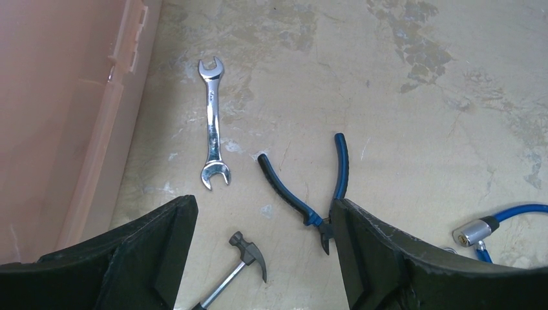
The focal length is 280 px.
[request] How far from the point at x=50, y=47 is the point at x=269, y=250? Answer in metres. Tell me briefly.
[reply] Measured in 3D, the distance from the point at x=269, y=250 to the point at x=50, y=47 is 0.287 metres.
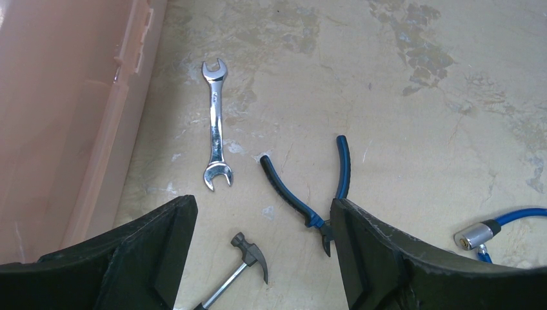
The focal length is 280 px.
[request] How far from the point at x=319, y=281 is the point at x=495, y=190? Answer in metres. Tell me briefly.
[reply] Measured in 3D, the distance from the point at x=495, y=190 to the point at x=319, y=281 is 0.300 metres.
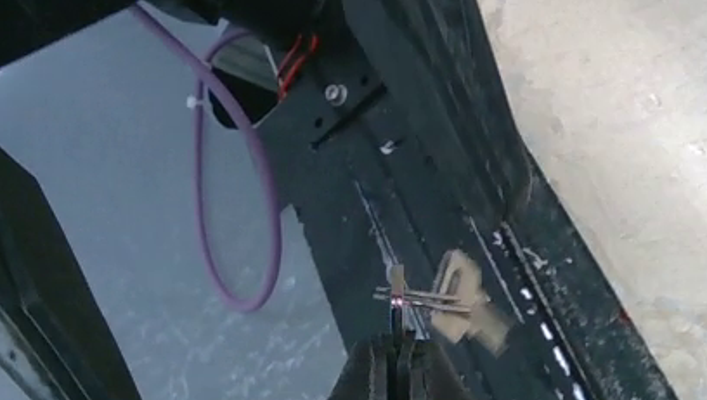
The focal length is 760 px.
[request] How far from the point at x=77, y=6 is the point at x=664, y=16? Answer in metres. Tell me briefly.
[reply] Measured in 3D, the distance from the point at x=664, y=16 to the point at x=77, y=6 is 0.277 metres.
